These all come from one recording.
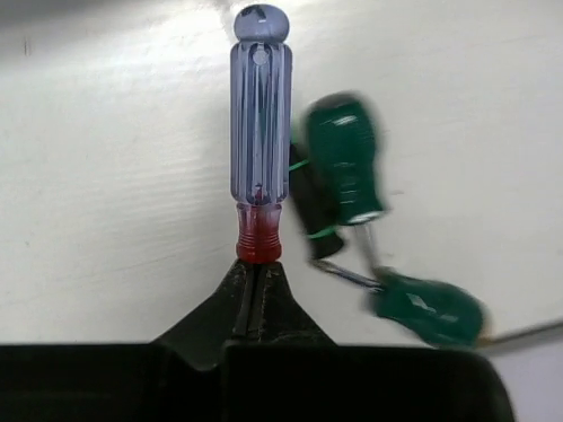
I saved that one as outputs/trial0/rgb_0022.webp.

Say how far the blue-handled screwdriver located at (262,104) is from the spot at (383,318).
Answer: ~14.9 centimeters.
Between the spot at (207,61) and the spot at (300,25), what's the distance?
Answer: ~4.7 centimeters.
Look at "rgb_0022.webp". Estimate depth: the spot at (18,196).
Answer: ~20.7 centimeters.
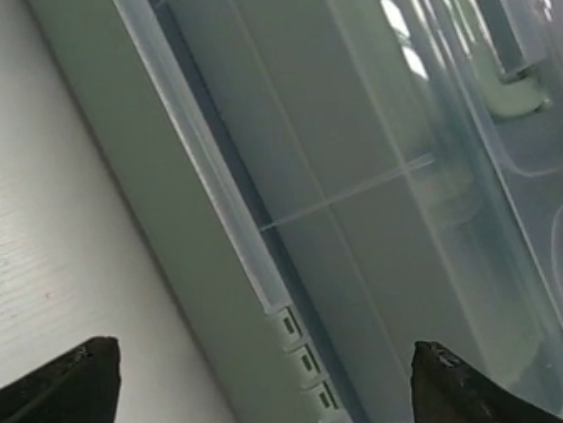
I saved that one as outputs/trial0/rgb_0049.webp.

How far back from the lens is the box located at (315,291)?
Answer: ~27.3 centimeters.
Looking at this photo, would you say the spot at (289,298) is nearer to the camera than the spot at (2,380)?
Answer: Yes.
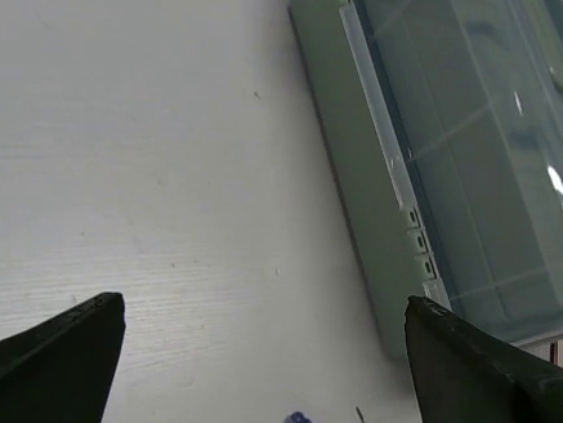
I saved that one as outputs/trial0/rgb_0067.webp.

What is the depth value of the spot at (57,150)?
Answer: ~40.9 centimeters.
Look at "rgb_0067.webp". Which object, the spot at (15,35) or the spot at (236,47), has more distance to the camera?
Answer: The spot at (236,47).
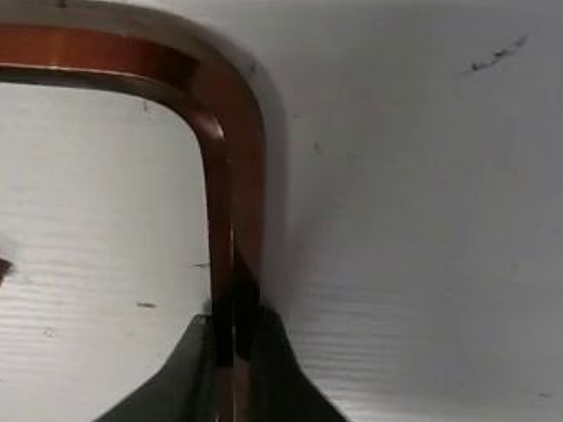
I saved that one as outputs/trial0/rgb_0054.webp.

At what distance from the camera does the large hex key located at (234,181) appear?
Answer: ~11.2 centimeters.
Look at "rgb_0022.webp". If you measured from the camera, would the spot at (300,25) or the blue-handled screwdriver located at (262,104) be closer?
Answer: The blue-handled screwdriver located at (262,104).
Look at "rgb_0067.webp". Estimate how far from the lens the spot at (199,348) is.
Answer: ~39.3 centimeters.
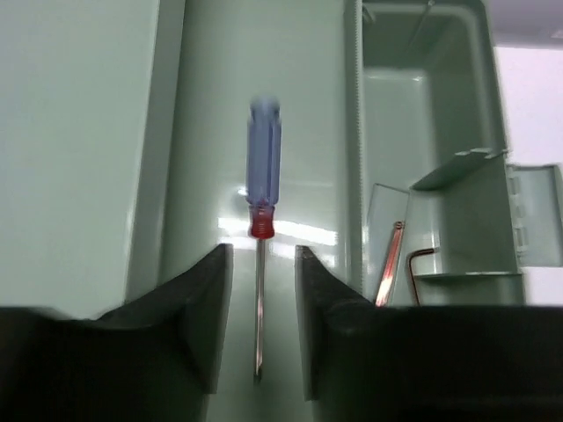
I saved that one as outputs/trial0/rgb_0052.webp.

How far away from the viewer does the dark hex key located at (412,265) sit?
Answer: ~37.5 centimeters.
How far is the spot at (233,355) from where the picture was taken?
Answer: ~23.6 centimeters.
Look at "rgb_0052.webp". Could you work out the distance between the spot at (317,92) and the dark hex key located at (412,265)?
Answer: ~21.3 centimeters.
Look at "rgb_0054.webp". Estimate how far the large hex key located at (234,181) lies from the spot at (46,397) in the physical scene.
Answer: ~11.6 centimeters.
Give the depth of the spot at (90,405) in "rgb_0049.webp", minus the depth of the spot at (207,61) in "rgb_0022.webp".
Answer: -7.7 centimeters.
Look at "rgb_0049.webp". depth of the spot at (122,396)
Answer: ~36.0 centimeters.
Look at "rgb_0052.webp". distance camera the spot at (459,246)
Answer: ~34.7 centimeters.
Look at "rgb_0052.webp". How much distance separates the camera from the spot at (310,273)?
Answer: ~10.8 centimeters.
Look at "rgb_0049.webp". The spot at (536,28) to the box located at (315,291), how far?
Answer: ~16.0 centimeters.
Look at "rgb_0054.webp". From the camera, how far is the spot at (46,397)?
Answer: ~18.8 centimeters.
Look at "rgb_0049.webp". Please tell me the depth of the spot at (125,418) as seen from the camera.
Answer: ~35.7 centimeters.
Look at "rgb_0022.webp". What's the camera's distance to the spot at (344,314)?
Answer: ~24.4 centimeters.
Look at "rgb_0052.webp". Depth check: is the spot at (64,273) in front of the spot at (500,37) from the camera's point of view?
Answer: Yes.
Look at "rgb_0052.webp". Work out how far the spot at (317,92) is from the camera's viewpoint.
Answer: ~28.1 centimeters.
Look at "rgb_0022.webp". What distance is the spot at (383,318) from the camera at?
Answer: ~23.0 centimeters.
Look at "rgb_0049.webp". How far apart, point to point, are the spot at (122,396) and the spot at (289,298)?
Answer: ~14.1 centimeters.
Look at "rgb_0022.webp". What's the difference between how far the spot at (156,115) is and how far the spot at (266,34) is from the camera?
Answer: ~8.9 centimeters.
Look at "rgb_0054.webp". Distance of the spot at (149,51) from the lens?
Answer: ~9.8 centimeters.
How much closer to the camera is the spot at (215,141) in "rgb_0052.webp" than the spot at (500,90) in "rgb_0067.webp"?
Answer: 7.4 centimeters.
